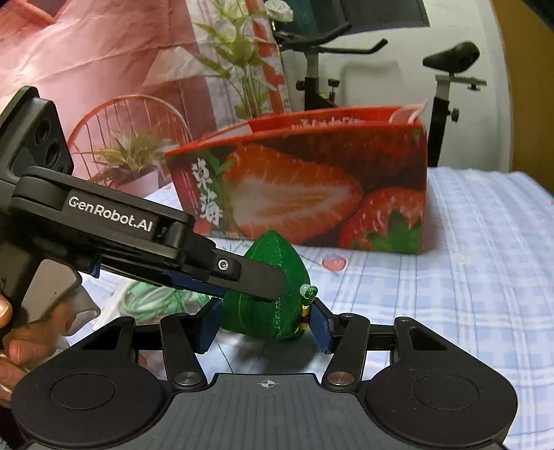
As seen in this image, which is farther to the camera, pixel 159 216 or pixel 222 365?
pixel 222 365

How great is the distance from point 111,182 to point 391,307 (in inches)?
28.52

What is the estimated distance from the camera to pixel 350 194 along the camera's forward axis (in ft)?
0.76

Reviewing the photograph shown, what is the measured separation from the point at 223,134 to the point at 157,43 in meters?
0.53

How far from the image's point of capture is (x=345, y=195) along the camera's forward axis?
0.23 metres

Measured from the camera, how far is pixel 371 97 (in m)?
1.09

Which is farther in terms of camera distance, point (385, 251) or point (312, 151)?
point (385, 251)

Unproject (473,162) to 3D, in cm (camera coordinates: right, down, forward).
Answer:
(96.7, -37.4, 87.0)

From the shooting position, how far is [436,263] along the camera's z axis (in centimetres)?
20.7

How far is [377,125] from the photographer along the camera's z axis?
0.598ft

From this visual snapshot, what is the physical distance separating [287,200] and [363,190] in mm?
80

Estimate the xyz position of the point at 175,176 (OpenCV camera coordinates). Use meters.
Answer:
(-0.121, -0.089, 0.326)

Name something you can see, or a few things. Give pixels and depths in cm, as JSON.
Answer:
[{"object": "strawberry box", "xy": [305, 197], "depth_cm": 25.4}, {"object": "counter", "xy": [467, 277], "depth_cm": 17.9}, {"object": "tablecloth", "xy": [485, 277], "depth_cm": 17.0}]

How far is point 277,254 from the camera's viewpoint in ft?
0.46

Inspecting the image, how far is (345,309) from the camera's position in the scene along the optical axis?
0.639 feet

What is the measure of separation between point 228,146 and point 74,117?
57.1cm

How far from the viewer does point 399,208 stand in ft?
0.70

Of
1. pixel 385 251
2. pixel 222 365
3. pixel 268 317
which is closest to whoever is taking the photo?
pixel 268 317
